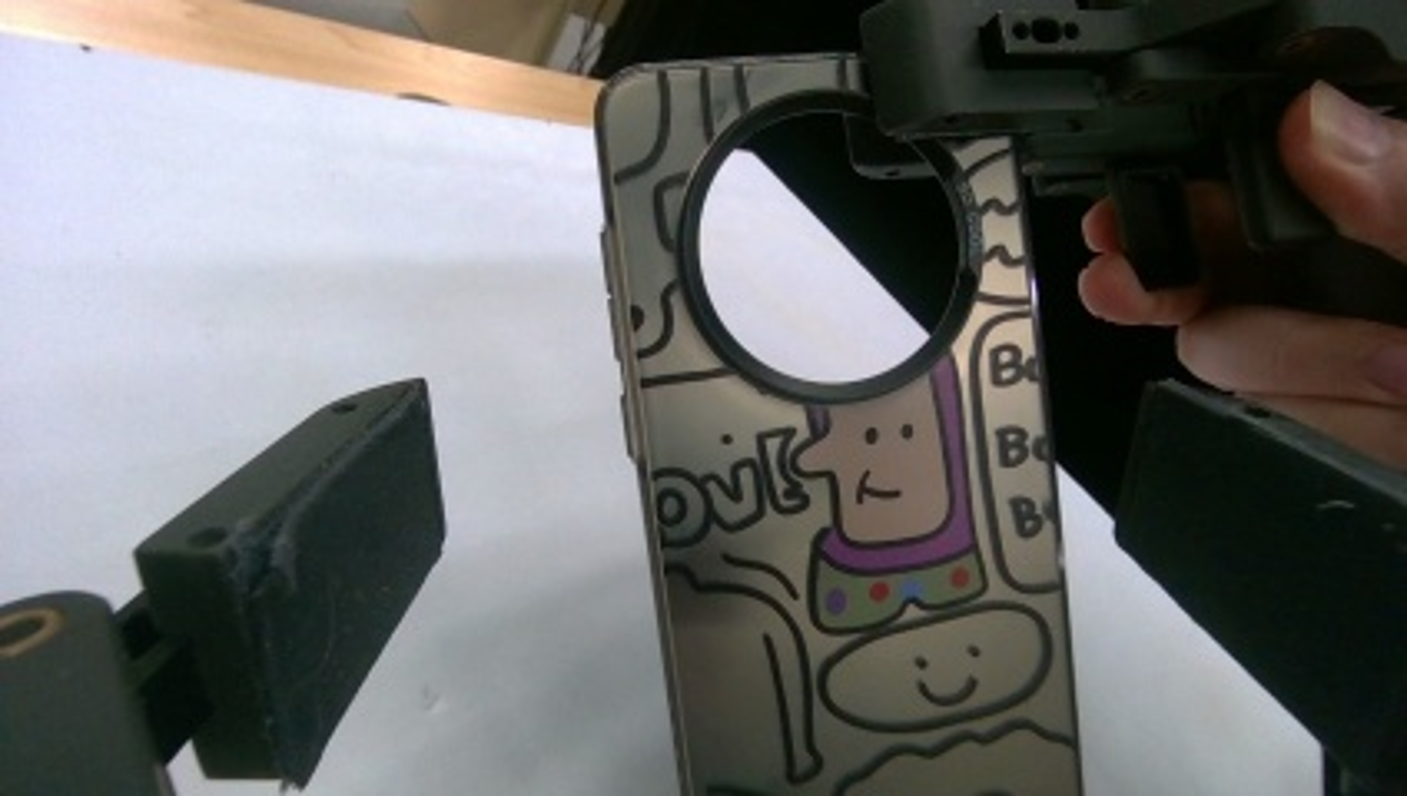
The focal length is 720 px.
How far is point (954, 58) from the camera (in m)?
0.123
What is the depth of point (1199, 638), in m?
0.387
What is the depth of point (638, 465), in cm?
12.9
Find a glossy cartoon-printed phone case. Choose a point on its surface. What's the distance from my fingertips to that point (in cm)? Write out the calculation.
Where the fingertips would meet: pixel (767, 411), depth ≈ 11.2 cm
Glossy cartoon-printed phone case: pixel (851, 499), depth ≈ 13.2 cm
Forward = object depth - fingertip depth = 13.2 - 11.2 = 2.0 cm
Right of the fingertips ≈ 1.7 cm
Down from the fingertips ≈ 1.7 cm
Straight-line distance = √(forward² + right² + down²) = √(2.0² + 1.7² + 1.7²) = 3.1 cm
